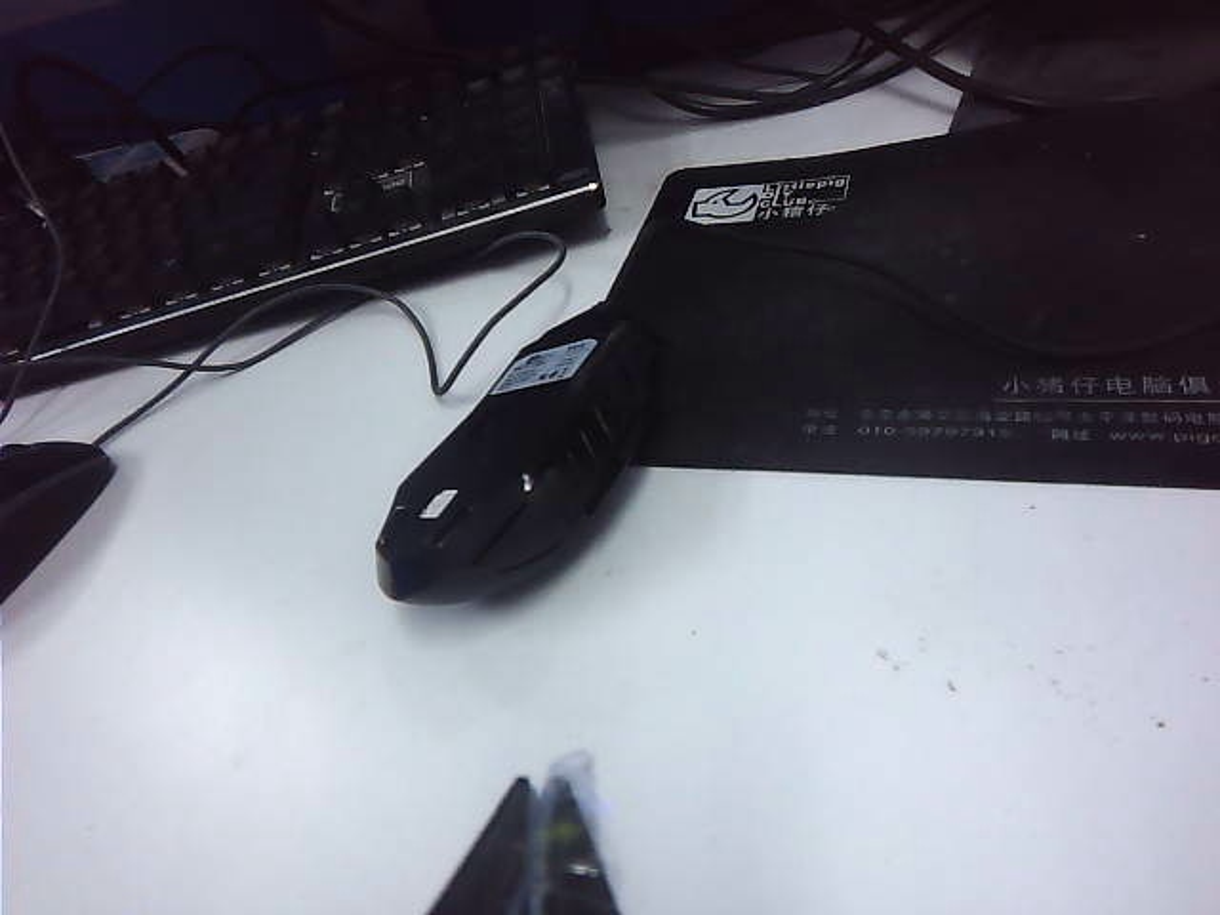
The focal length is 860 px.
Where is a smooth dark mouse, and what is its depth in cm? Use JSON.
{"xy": [509, 487], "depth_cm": 23.2}
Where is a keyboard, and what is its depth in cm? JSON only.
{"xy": [405, 176], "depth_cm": 42.5}
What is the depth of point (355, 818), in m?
0.225
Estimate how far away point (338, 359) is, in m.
0.391
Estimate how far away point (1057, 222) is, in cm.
33.6
